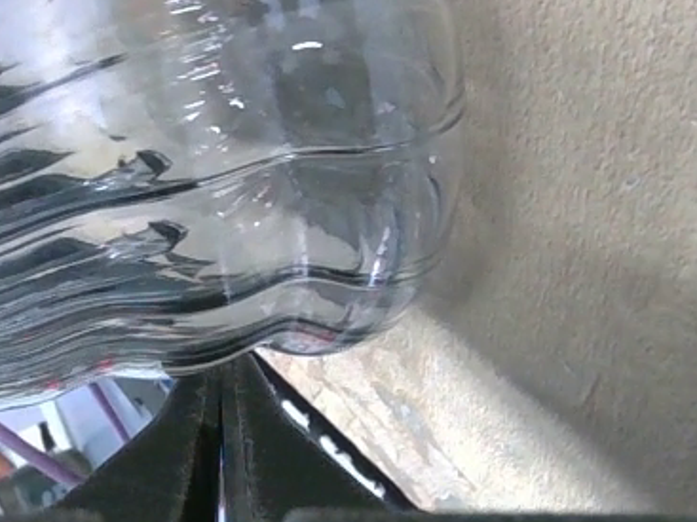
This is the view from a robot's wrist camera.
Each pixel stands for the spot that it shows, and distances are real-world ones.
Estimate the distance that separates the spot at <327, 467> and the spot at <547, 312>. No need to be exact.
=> 46 mm
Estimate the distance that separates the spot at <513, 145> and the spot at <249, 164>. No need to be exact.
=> 35 mm
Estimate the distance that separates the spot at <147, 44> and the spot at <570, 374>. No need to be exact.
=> 75 mm
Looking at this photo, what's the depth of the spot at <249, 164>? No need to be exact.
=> 110 mm
